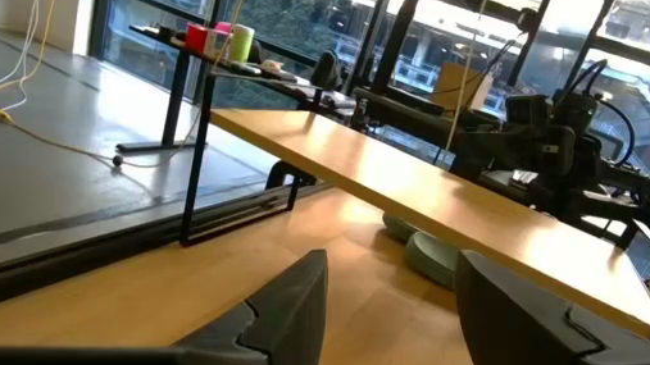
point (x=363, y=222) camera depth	65 centimetres
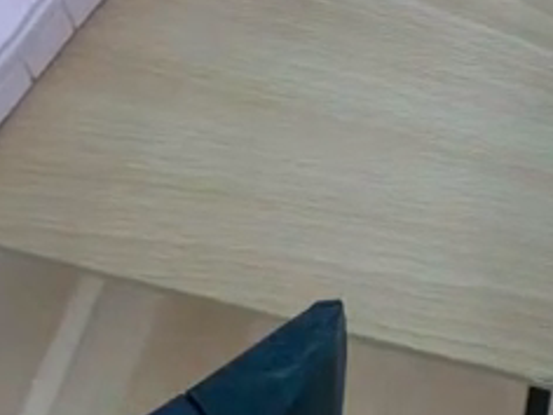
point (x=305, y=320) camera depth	10 centimetres
